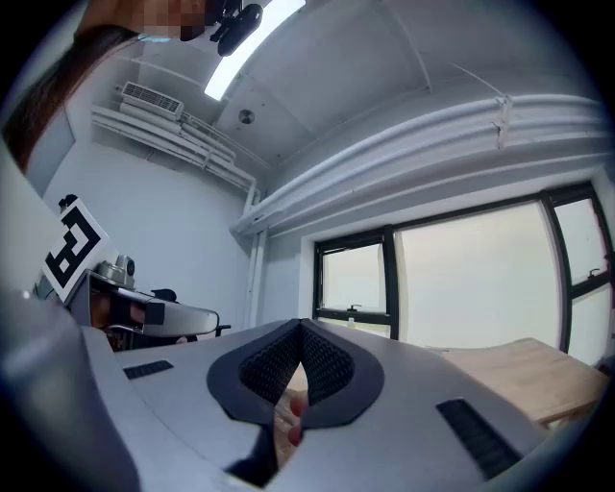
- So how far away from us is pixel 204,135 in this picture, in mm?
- Roughly 1410 millimeters.
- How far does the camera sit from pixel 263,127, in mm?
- The depth is 1645 millimeters.
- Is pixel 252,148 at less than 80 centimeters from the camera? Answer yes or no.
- no
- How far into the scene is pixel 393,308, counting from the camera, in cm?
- It's 110.0 centimeters away.
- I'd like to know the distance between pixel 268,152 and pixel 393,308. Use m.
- Around 2.641 meters, point to point.
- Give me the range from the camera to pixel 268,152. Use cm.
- I'd estimate 205.1 centimeters.
